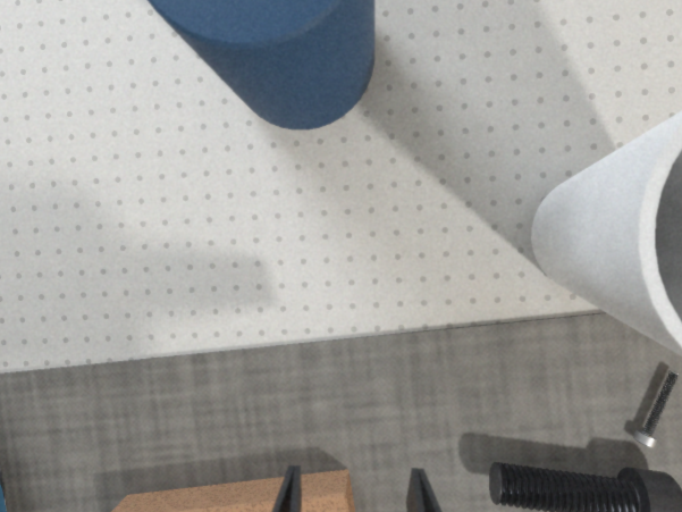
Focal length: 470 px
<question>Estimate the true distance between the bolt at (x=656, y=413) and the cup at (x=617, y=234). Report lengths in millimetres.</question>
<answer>122 mm</answer>
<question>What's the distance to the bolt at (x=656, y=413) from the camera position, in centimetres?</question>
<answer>18.7 cm</answer>
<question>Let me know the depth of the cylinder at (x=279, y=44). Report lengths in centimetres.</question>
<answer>11.3 cm</answer>
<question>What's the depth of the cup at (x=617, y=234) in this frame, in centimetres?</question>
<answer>10.6 cm</answer>
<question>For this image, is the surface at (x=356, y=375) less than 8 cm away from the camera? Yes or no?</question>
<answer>No</answer>
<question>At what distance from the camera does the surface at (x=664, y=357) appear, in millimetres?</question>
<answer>191 mm</answer>
